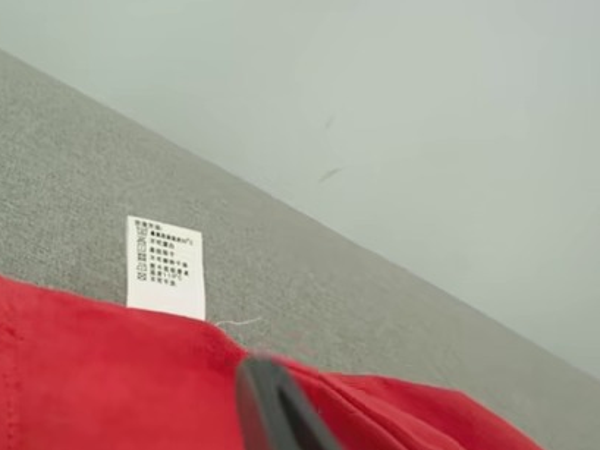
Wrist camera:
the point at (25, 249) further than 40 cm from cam no
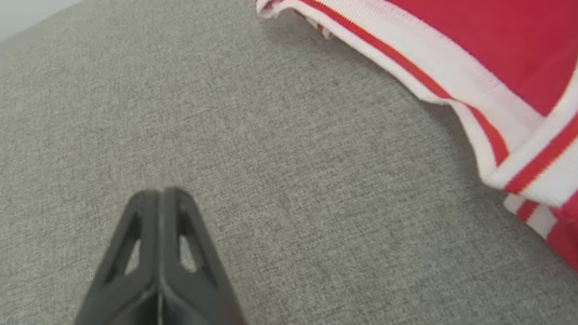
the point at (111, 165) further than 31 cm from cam no
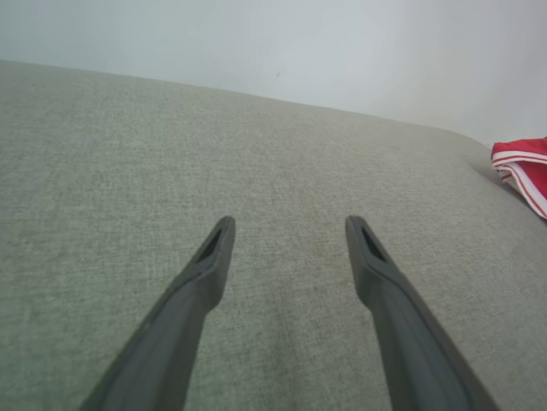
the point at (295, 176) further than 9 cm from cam yes
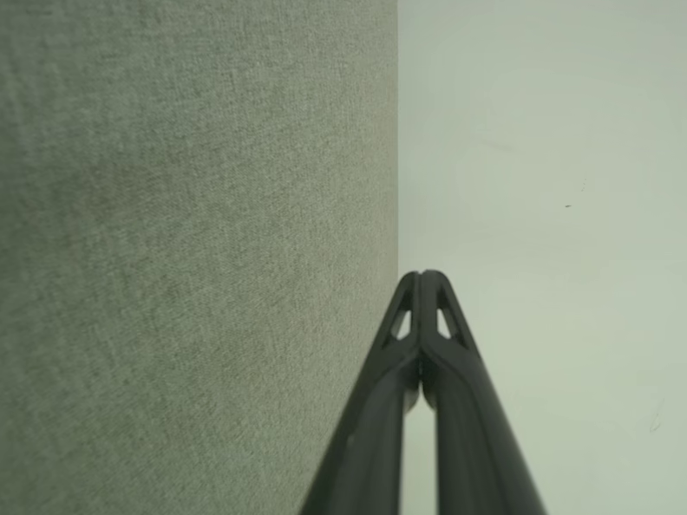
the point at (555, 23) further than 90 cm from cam no
